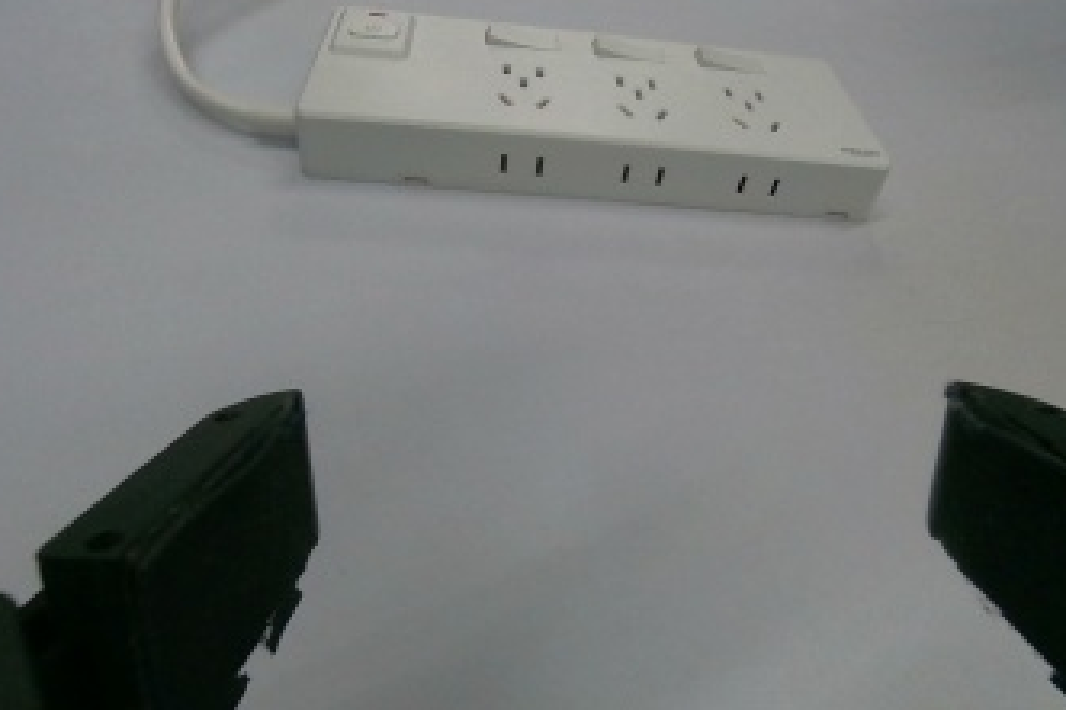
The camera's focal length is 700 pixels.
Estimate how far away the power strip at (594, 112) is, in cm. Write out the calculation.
True size ~ 27.1 cm
Opposite edges: (172, 78), (876, 136)
Size in pixels = sqrt((876 - 172)**2 + (136 - 78)**2) = 706 px
Depth = focal length * true size / size in pixels = 700 * 27.1 / 706 = 26.9 cm
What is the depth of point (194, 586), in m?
0.07
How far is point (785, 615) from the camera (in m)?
0.16
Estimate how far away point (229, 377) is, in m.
0.18
